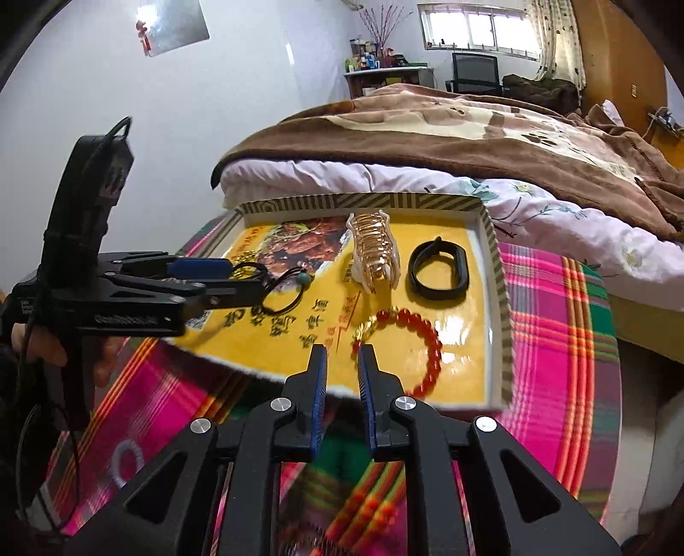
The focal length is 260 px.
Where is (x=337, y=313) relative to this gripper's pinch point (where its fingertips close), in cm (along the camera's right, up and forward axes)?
(-0.4, 1.4, 9.6)

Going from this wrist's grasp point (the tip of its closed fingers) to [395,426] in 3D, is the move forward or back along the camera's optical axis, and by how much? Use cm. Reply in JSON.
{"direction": "back", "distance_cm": 5.7}

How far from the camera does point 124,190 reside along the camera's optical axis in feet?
2.912

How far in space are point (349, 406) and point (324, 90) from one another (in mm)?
2372

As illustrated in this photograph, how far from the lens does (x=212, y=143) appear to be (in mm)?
1222

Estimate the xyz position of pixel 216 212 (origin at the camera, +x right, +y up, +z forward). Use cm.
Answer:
(-74.0, 44.4, 140.4)

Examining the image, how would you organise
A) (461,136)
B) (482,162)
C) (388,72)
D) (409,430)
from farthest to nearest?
(388,72)
(461,136)
(482,162)
(409,430)

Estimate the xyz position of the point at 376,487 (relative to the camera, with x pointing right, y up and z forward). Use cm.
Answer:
(2.3, -12.5, 12.8)

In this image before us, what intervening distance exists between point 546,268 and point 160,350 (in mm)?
426

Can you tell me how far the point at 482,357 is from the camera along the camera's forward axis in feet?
0.559

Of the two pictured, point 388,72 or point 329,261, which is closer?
point 329,261

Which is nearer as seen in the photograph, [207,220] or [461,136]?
[461,136]

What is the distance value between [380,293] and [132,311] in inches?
7.48

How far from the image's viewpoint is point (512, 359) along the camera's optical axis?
131 millimetres

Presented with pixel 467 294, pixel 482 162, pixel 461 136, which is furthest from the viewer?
pixel 461 136

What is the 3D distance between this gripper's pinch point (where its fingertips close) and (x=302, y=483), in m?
0.097

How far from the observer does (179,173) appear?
44.20 inches

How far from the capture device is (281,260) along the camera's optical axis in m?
0.292

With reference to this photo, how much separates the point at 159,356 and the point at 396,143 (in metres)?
0.703

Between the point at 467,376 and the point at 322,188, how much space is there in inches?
21.19

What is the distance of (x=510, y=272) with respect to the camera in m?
0.220

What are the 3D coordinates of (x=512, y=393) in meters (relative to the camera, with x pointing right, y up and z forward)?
(0.098, -0.060, 0.117)

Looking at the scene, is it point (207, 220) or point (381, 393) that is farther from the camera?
point (207, 220)

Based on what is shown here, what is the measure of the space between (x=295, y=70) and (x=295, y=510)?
88.37 inches

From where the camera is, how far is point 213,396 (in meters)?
0.193

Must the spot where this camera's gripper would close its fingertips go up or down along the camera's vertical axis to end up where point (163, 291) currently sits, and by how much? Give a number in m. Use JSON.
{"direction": "up", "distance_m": 0.034}

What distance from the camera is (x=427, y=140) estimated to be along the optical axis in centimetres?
62.5
